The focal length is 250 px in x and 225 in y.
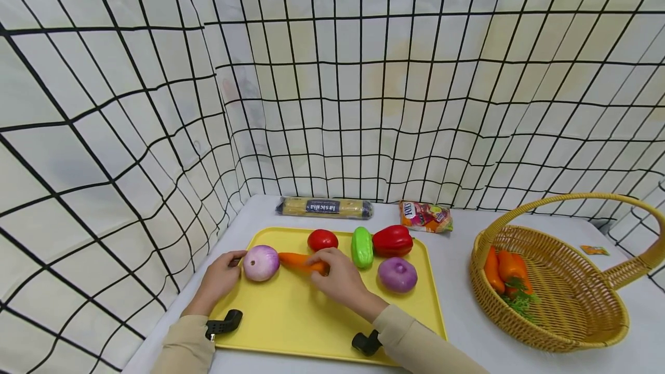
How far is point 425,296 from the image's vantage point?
1.662ft

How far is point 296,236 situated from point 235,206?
8.59 inches

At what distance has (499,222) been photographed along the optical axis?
0.433 meters

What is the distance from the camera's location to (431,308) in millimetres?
487

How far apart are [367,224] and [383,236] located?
3.38 inches

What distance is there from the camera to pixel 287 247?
59.9 centimetres

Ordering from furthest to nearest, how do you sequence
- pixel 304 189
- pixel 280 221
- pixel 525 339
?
pixel 304 189 > pixel 280 221 > pixel 525 339

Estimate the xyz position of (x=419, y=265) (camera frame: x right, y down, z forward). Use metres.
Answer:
(0.170, 0.198, 0.572)

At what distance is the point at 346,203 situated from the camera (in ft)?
2.337

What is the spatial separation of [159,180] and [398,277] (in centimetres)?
46.1

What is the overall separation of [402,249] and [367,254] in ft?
0.281

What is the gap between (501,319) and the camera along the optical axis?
45.1cm

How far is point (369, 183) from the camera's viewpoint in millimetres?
763

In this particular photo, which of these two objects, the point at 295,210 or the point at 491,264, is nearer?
the point at 491,264

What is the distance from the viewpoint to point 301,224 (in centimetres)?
67.7

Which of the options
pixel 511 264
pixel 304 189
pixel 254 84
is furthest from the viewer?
pixel 304 189

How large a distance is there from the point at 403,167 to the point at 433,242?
0.766ft

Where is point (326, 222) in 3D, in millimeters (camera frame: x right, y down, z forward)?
(-49, 109, 685)

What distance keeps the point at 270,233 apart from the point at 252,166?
9.38 inches

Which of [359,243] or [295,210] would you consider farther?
[295,210]

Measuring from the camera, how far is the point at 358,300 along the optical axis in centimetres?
40.1

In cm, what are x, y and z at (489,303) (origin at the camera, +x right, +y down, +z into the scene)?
(26.9, 24.2, 46.9)
